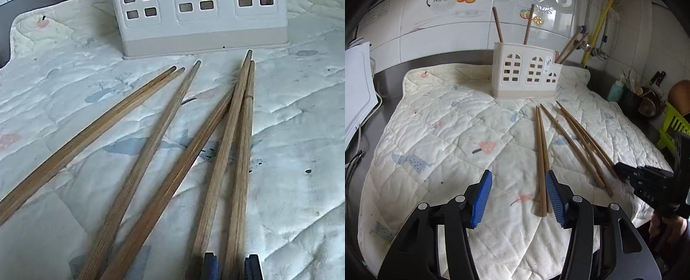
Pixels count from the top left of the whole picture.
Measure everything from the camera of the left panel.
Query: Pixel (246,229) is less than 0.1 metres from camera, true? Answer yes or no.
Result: no
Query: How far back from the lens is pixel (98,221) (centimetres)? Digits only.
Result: 16.3
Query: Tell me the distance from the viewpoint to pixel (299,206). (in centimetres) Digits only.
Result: 14.1
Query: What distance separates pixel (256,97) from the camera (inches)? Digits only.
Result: 9.3
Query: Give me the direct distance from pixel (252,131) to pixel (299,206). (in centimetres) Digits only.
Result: 6.9
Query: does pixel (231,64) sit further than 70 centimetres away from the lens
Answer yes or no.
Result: no
